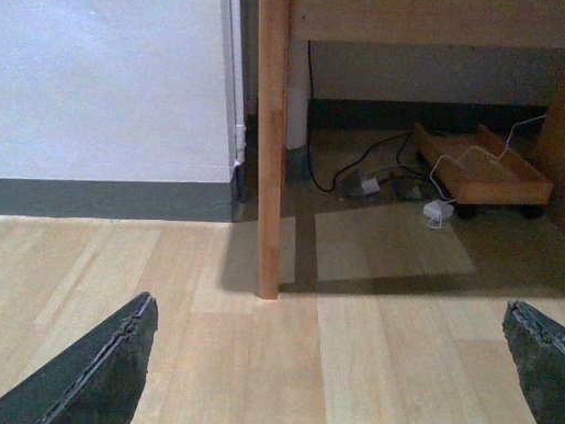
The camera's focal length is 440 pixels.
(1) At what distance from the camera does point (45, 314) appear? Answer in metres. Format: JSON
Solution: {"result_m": 0.826}
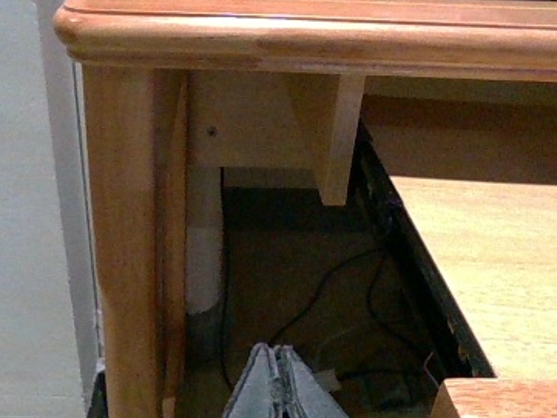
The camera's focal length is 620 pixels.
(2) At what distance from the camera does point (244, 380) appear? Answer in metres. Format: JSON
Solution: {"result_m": 0.087}
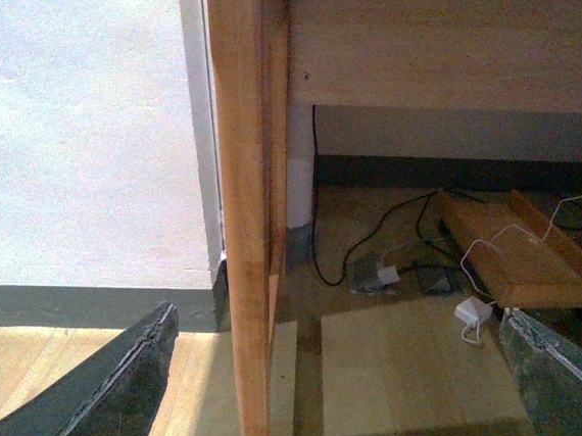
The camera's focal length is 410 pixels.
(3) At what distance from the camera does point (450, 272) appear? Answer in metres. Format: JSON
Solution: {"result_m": 0.935}
